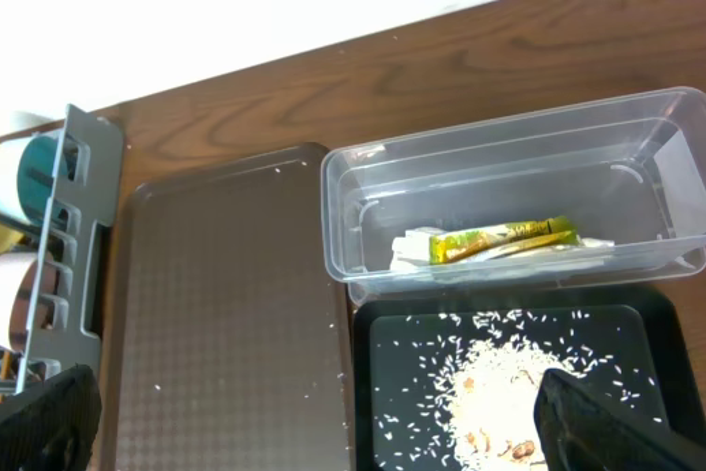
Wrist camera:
Query: Give the two-axis move, ignoring depth, that centers the gripper on the brown tray near (x=228, y=411). Use mm.
Result: left: 91 millimeters, down: 292 millimeters
Query: Could you estimate how far the green-and-yellow wrapper near (x=456, y=246) is from the fingertips of the gripper? Use mm.
Result: 362 millimeters
Query: How much approach distance remains between the fingertips and the black tray near (x=645, y=346)? Use mm.
Result: 241 millimeters
Query: How far in the gripper's pointing direction does the brown tray near (x=228, y=411) lie beyond the fingertips? Use mm.
Result: 286 millimeters
Query: gripper has to go left to reach the black tray near (x=645, y=346)? (Y/N)
Result: N
